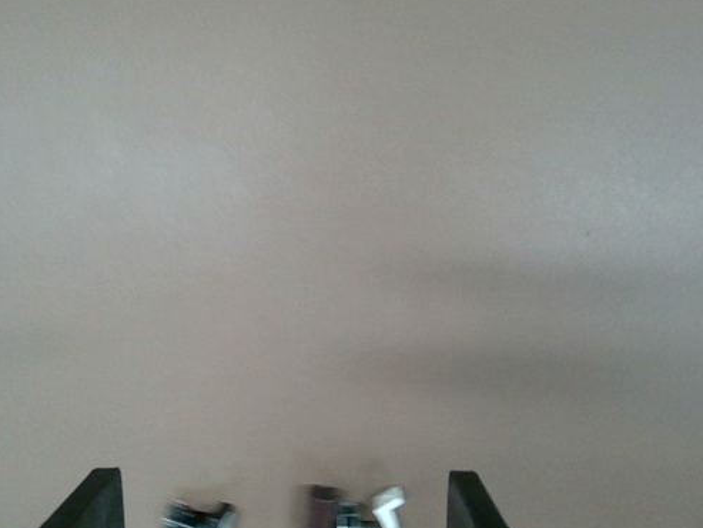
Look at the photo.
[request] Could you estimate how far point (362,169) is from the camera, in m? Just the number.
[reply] 0.515
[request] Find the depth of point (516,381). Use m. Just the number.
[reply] 0.539
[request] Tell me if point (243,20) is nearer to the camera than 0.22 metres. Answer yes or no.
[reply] No.
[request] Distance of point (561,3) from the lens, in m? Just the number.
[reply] 0.512
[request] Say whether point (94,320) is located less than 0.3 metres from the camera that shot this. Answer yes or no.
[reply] No.
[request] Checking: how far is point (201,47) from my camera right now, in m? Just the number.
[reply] 0.497
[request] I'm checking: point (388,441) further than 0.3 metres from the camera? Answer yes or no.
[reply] Yes.
